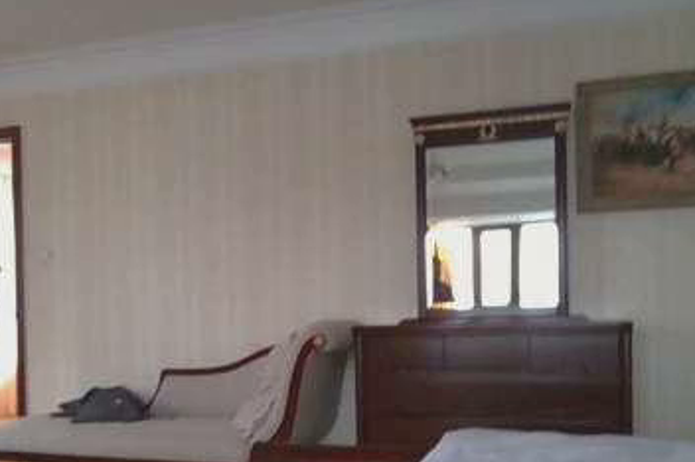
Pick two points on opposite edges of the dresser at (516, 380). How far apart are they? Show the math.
Real size ≈ 113.2 cm
Edges: (358, 385), (631, 377)
Apparent size = √((631 − 358)² + (385 − 377)²) = 273 px
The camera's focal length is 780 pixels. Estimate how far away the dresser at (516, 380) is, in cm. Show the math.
Depth = focal length × real size ÷ apparent size = 780 × 113.2 ÷ 273 = 323.4 cm
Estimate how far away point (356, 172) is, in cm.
396.3
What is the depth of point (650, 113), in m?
3.513
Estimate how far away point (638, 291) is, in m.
3.557
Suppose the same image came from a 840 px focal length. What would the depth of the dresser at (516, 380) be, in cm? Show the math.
Depth = focal length × real size ÷ apparent size = 840 × 113.2 ÷ 273 = 348.3 cm
